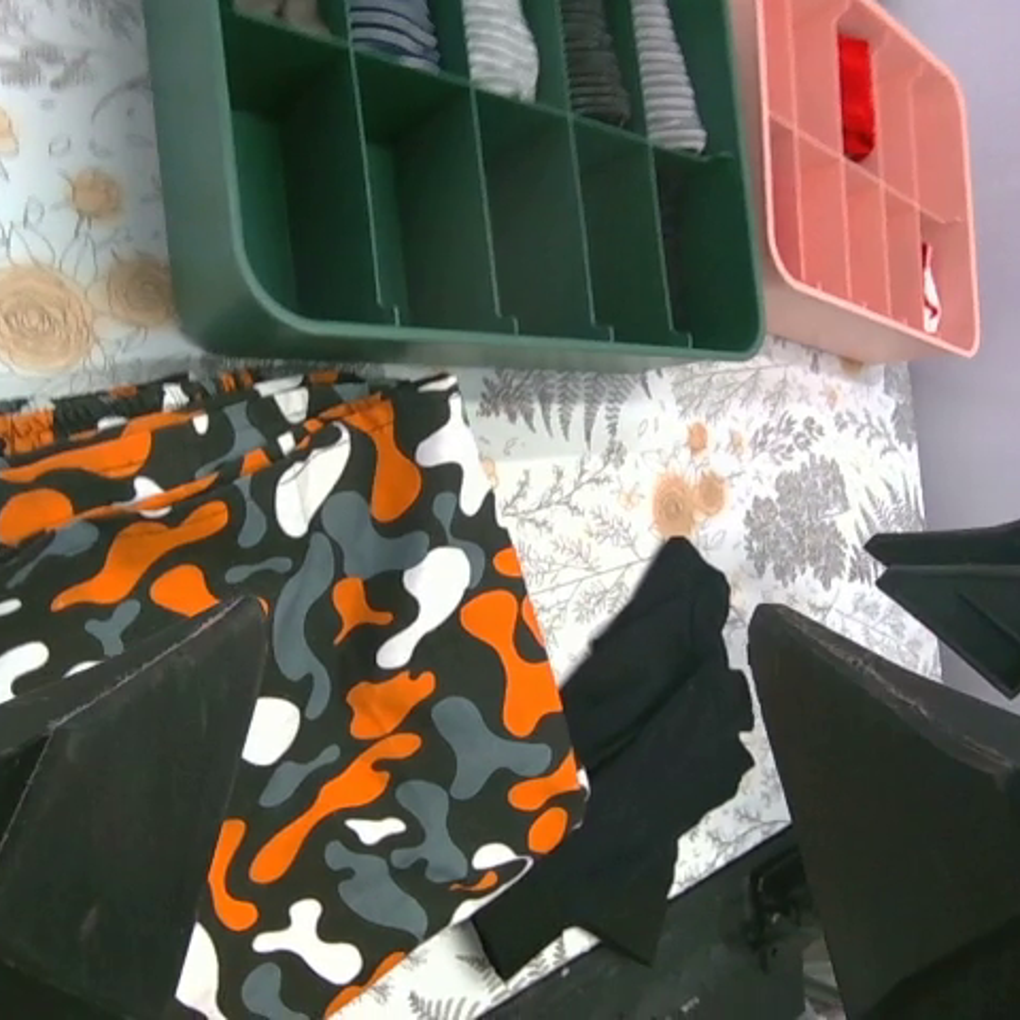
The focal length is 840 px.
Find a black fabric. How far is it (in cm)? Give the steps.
Position in the image: (659, 710)
Endpoints: (548, 942), (726, 589)
Apparent size = √((726 − 548)² + (942 − 589)²) = 395 px
Actual size ≈ 23.3 cm
Depth = focal length × actual size ÷ apparent size = 840 × 23.3 ÷ 395 = 49.5 cm
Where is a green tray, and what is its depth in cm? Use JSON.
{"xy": [398, 256], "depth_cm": 39.8}
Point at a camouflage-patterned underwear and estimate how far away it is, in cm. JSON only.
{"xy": [409, 776], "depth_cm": 35.0}
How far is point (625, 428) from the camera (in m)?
0.506
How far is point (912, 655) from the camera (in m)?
0.736
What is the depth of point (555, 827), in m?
0.377
